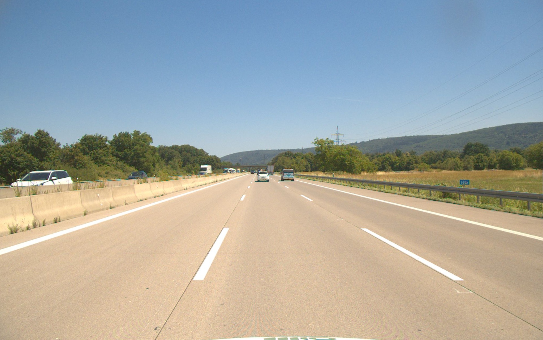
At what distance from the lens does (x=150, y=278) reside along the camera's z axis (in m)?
6.53

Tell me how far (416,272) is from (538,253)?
10.6 feet

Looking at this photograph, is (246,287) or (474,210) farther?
(474,210)

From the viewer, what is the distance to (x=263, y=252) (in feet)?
28.2

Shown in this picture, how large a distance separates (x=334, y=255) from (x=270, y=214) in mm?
8064

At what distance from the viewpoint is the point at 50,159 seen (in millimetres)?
78715

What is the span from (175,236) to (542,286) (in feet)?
24.8

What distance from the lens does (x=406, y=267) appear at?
7300 mm

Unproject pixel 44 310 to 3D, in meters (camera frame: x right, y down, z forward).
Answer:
(-2.61, 1.53, 5.13)

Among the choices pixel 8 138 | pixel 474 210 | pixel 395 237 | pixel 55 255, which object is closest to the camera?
pixel 55 255

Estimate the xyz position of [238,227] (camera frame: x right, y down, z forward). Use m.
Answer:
(-1.02, 1.58, 12.51)

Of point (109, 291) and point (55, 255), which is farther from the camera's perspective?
point (55, 255)

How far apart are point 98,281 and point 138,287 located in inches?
29.1

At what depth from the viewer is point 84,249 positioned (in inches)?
359

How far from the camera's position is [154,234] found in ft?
36.8

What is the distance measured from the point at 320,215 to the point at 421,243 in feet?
20.3

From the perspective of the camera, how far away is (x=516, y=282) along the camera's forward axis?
6417 millimetres

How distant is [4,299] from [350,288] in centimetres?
425

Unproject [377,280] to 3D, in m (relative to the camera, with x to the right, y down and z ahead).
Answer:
(1.44, 1.53, 6.49)

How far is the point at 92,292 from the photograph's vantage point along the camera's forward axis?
584 centimetres

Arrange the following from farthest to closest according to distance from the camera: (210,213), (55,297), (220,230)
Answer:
(210,213), (220,230), (55,297)

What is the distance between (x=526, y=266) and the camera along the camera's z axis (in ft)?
24.7
